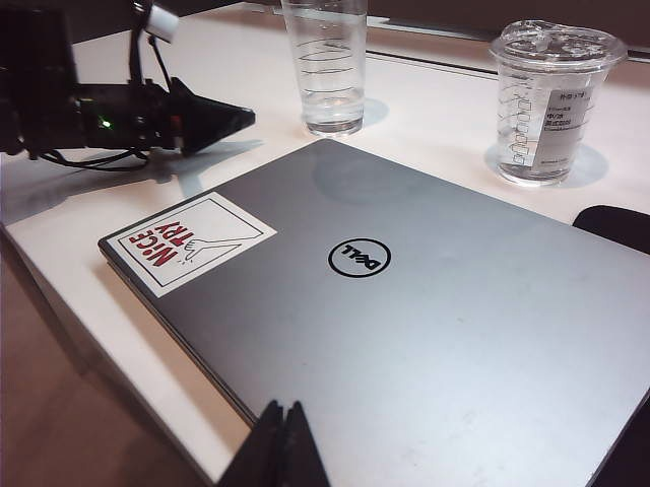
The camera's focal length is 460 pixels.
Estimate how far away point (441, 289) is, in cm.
26.4
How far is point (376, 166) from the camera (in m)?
0.390
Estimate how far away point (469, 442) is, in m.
0.191
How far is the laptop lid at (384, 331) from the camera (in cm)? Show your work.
True size: about 32.9 cm
Opposite edges: (112, 234), (628, 419)
Apparent size = sqrt((628 - 112)^2 + (419 - 234)^2) = 548 px
Depth = focal length * true size / apparent size = 460 * 32.9 / 548 = 27.6 cm
